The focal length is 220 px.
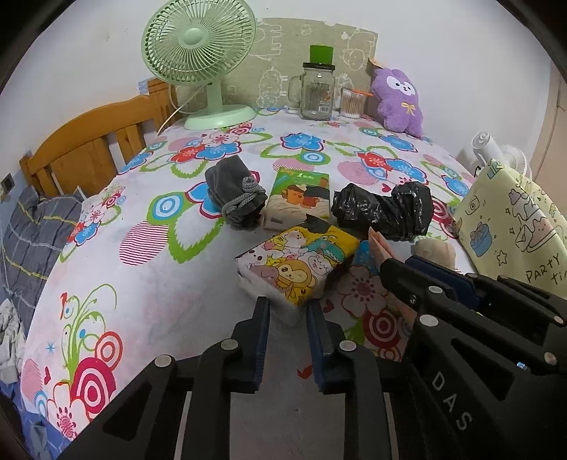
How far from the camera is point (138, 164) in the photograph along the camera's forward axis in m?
0.294

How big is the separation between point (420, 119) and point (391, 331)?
56.4cm

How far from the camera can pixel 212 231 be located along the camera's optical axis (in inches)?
7.40

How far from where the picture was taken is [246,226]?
19.2 centimetres

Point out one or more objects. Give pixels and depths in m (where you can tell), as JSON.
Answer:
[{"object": "white fan", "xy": [496, 149]}, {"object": "grey drawstring pouch", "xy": [236, 193], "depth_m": 0.164}, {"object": "cartoon-print tissue pack", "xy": [298, 269], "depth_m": 0.125}, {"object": "purple plush toy", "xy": [399, 99], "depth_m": 0.397}, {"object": "glass jar", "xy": [317, 94]}, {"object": "green desk fan", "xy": [198, 60]}]

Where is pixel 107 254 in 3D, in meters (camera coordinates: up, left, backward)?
(-0.007, 0.179, -0.165)

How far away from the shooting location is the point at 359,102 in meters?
0.447

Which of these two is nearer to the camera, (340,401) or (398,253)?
(340,401)

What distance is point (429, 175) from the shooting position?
0.947ft

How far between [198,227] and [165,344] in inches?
4.33

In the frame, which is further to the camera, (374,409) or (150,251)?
(150,251)

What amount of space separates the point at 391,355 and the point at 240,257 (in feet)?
0.386

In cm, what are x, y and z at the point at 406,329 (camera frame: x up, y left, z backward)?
(-5.8, -8.5, -13.0)

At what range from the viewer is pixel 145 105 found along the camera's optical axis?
424mm

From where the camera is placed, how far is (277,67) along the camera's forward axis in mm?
435

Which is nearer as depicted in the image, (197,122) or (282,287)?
(282,287)

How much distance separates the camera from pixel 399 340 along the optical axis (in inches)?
4.91

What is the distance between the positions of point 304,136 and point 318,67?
190 mm
